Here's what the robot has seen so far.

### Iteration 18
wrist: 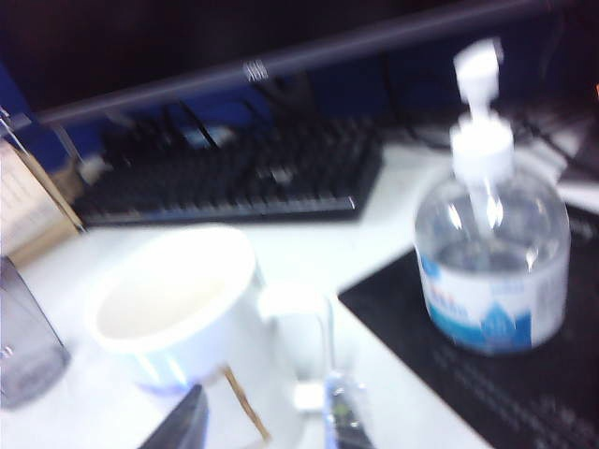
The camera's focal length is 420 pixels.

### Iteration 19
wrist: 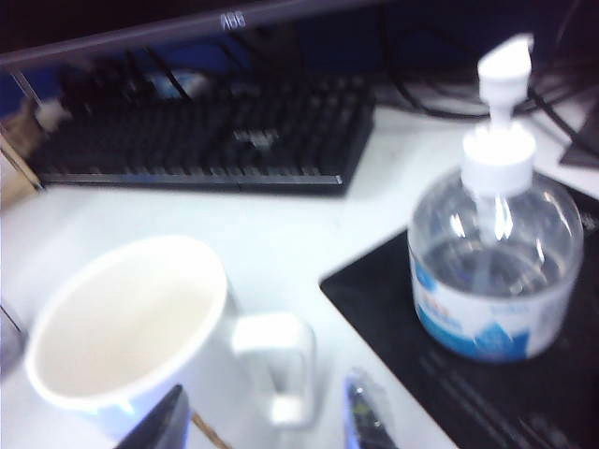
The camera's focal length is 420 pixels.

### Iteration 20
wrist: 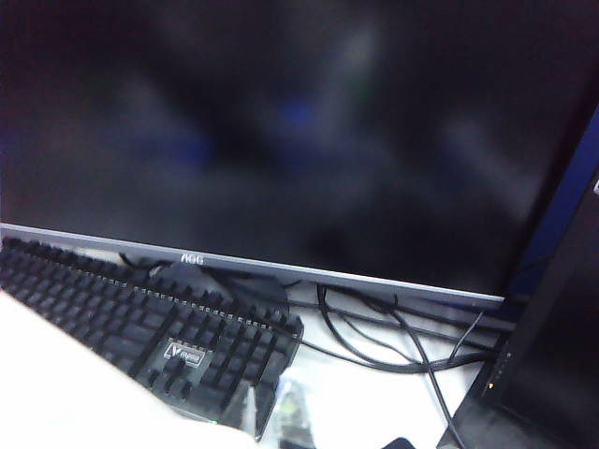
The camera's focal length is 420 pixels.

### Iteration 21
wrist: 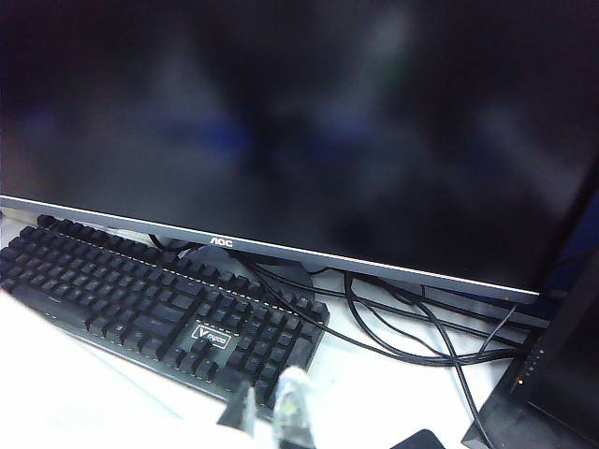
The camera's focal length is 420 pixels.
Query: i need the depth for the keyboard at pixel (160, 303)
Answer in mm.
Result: 495
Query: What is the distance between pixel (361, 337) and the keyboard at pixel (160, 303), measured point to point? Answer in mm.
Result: 245
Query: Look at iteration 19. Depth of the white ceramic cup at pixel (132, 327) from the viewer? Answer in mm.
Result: 209
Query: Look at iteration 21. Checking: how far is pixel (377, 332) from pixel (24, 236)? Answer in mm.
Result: 486
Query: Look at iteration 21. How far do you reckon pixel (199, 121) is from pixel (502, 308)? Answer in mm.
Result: 452
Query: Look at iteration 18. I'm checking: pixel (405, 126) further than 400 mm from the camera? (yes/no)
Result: Yes.
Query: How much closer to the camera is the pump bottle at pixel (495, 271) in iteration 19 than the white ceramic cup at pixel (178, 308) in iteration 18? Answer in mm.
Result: 40
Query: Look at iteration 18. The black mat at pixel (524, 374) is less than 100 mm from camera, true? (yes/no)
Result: No.
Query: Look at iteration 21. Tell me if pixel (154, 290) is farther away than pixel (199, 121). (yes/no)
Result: Yes.
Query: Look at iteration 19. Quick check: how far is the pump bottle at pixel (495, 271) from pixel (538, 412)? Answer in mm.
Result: 84
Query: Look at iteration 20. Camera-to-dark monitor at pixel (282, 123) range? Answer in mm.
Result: 342
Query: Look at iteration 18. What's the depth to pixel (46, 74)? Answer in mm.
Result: 515
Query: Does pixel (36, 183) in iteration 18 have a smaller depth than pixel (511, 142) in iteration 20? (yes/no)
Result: No.
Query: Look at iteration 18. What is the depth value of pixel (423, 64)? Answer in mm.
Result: 547
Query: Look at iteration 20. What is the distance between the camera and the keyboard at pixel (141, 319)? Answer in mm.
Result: 490
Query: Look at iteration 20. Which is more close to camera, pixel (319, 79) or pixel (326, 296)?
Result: pixel (319, 79)
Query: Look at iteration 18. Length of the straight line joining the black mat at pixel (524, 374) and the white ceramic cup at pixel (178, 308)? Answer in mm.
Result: 202
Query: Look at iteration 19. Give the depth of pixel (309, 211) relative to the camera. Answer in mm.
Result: 386
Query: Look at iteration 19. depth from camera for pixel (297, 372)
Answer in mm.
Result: 270
